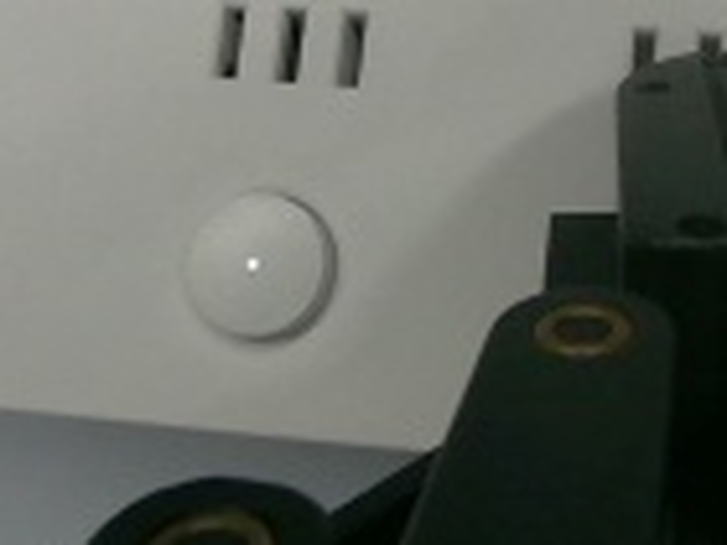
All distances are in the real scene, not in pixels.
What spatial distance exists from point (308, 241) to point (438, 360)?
0.056ft

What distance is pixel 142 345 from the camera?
0.390 ft

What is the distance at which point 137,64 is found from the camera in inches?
4.81

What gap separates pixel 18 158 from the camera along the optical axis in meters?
0.125

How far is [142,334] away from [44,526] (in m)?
0.048

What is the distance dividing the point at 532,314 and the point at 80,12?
0.069 m

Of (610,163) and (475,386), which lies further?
(610,163)

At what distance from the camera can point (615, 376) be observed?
0.069 m

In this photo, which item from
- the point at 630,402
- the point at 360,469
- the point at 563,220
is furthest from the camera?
the point at 360,469

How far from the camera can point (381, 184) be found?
11.3 centimetres

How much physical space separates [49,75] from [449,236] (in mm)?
45

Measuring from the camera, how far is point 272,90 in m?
0.118

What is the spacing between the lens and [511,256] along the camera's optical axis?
109mm

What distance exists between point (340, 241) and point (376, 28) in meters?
0.022

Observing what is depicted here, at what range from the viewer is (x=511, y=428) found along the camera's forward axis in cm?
6.7

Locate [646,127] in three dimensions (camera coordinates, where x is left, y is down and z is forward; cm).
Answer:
(-2.2, -1.2, 8.8)

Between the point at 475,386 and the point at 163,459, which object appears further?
the point at 163,459

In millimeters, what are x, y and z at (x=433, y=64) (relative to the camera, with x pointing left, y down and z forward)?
(-7, -21, 113)

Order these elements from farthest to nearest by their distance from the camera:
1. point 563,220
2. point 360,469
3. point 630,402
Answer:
point 360,469 > point 563,220 > point 630,402

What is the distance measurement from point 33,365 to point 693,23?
0.073m

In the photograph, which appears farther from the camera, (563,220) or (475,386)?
(563,220)

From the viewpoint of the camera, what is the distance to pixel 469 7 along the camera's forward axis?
4.43 inches

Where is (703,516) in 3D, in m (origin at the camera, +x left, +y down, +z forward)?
(-0.025, 0.018, 0.082)
